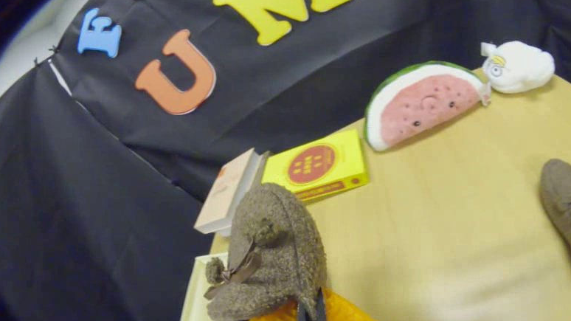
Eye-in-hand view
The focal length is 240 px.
### If I'm looking through this camera, how far away is the watermelon-slice plush near (421, 102), in m?
0.420 m

### If I'm looking through this camera, how far away is the wooden table near (454, 239), in m?
0.265 m

### If I'm looking through this camera, how far away is the beige book near (227, 192), in m?
0.654 m

### If I'm looking through this camera, how far away is the spot at (265, 91), in m?
0.787 m

### If I'm looking through this camera, how far away is the yellow box near (318, 165), in m?
0.549 m

